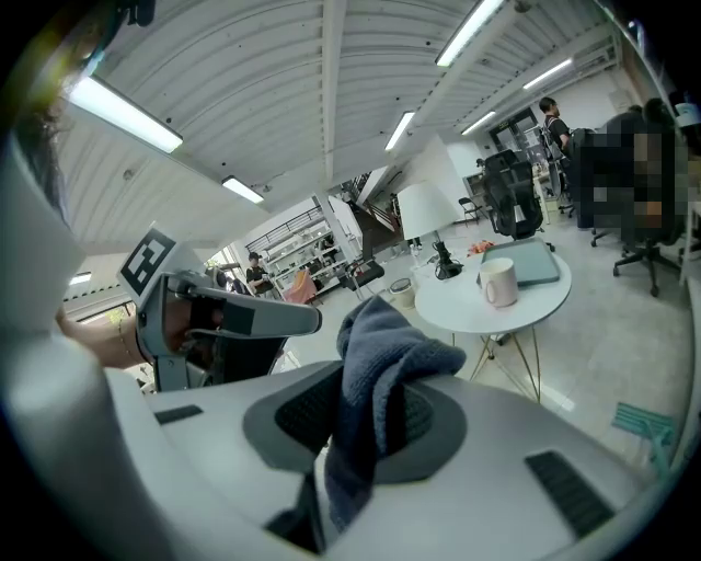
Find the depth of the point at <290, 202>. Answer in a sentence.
The z-distance from the camera to the point at <290, 202> is 4.03m.
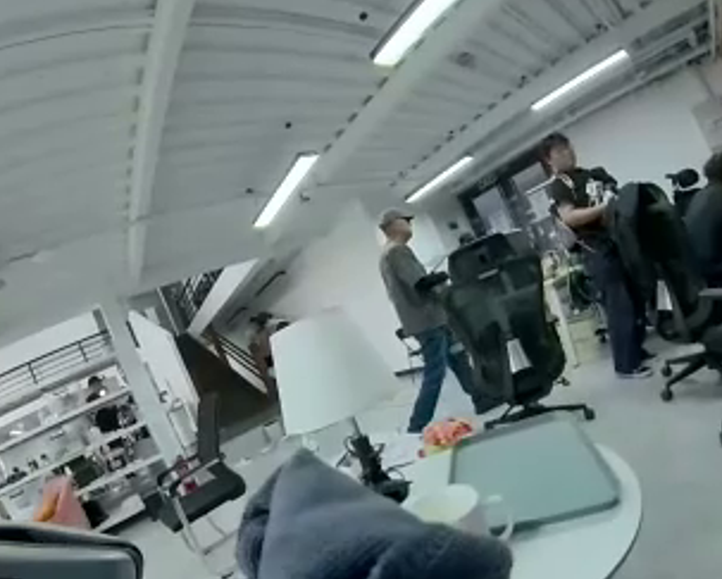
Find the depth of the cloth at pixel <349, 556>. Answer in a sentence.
The z-distance from the camera to the cloth at pixel <349, 556> is 0.07m.
